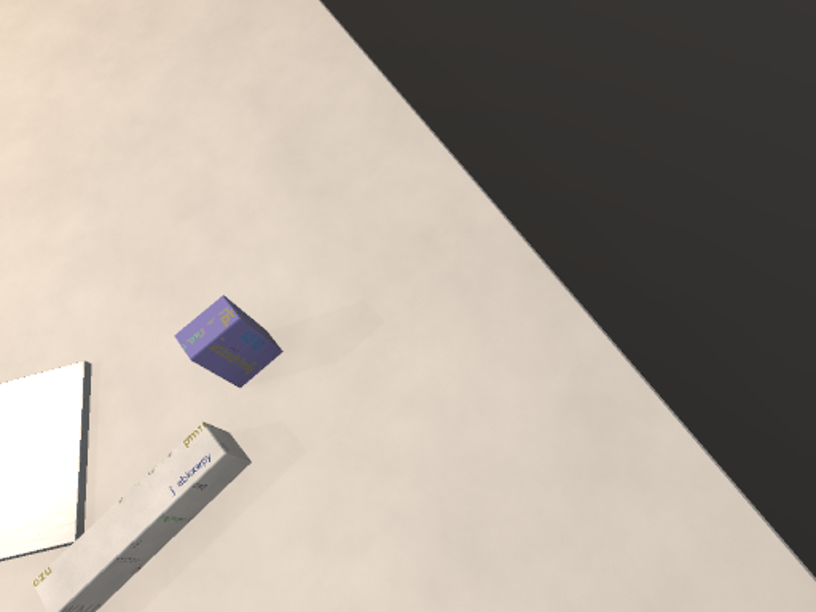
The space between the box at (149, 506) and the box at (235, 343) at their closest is 0.032 meters.
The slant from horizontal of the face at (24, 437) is 0 deg.
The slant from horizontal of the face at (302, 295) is 0 deg.
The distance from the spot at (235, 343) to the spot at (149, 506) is 0.114 meters.
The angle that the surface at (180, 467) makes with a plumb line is 90 deg.
